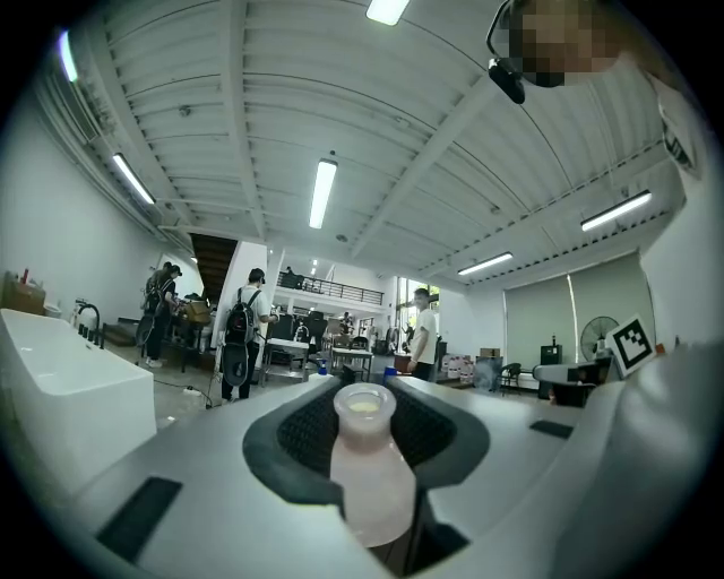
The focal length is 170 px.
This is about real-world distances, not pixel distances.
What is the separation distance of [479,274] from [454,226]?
241.4 centimetres

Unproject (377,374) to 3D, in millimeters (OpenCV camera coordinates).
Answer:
(416, 2099, 4005)

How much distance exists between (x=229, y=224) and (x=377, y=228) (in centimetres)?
319.4

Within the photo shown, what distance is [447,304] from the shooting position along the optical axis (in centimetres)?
565.4

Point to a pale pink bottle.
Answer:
(370, 481)

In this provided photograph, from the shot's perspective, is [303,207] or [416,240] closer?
[303,207]

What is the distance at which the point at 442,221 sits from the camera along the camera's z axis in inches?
100.28

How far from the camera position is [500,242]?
2709mm

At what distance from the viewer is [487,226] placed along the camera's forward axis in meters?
2.420

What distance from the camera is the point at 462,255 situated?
337.5 centimetres

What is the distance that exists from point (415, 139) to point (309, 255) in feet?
9.707

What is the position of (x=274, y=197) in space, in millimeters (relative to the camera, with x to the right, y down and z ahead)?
(-1410, -1536, 2424)

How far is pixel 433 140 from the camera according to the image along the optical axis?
129.7cm

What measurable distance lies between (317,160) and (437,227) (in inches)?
85.37

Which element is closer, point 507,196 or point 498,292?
point 507,196

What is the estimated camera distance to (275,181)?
6.878 ft

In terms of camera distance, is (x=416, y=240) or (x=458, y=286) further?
(x=458, y=286)

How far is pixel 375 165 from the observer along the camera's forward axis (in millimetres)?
1788
